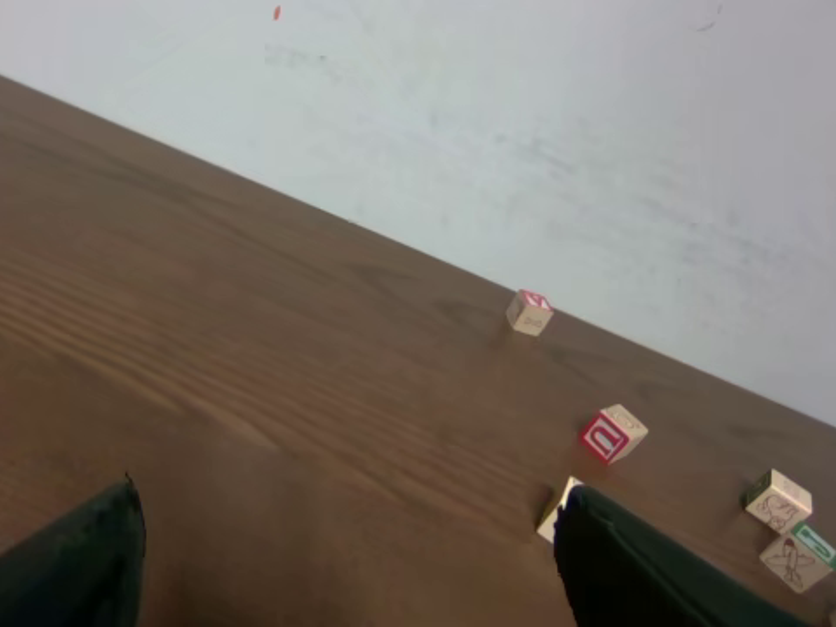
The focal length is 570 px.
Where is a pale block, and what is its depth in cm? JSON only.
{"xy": [775, 498], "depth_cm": 41.4}
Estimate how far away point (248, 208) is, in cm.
55.2
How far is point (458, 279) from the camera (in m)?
0.59
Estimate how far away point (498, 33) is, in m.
0.51
